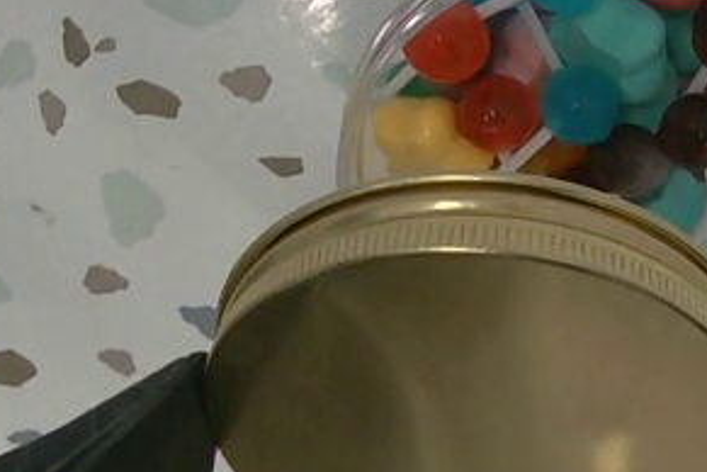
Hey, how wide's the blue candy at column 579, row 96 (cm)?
1.3 cm
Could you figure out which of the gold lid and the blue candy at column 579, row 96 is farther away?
the blue candy
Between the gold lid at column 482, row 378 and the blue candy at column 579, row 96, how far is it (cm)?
6.2 cm
